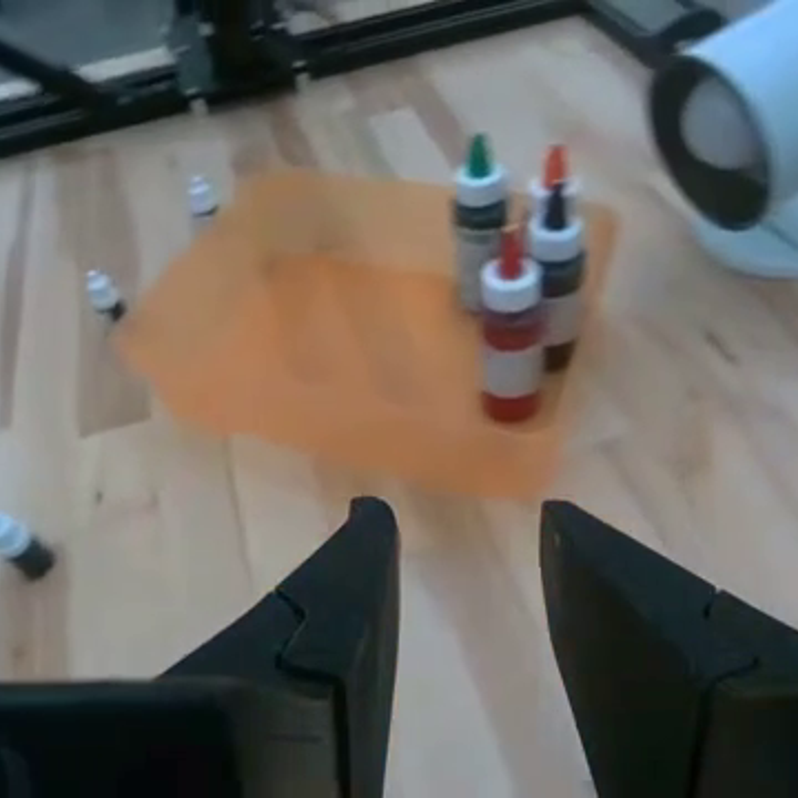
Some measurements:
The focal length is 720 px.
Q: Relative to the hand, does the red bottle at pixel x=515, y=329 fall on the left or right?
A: Right, no doubt.
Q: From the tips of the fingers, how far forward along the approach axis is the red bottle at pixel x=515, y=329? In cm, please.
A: Roughly 25.3 centimeters ahead of the tips.
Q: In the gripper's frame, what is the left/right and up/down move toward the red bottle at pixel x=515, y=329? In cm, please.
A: The gripper should go 4.6 centimeters to the right and 3.6 centimeters down.
